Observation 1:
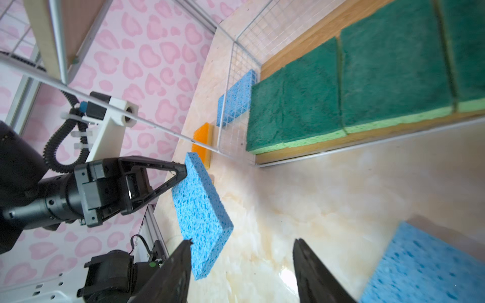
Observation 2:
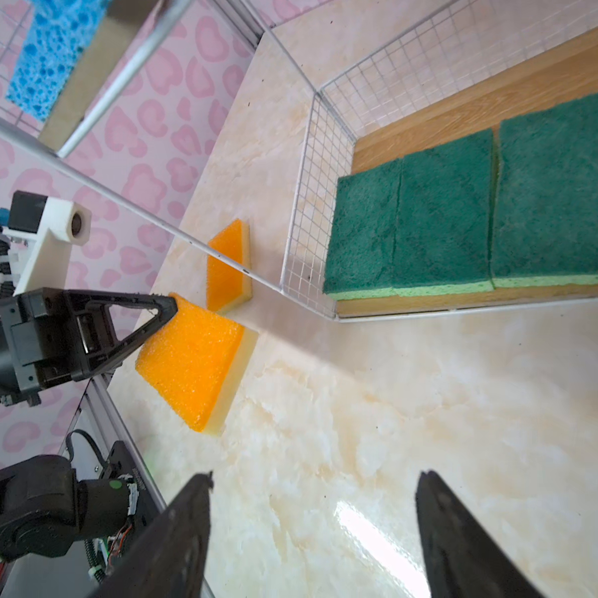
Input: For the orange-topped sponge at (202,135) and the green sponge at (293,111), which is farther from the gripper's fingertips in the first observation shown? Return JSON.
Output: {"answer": "orange-topped sponge"}
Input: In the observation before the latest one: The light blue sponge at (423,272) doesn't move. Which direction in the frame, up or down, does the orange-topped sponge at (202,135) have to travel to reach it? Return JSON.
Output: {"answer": "down"}
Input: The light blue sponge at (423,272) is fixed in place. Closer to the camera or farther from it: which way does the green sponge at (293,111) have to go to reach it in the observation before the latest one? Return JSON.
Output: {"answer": "closer"}
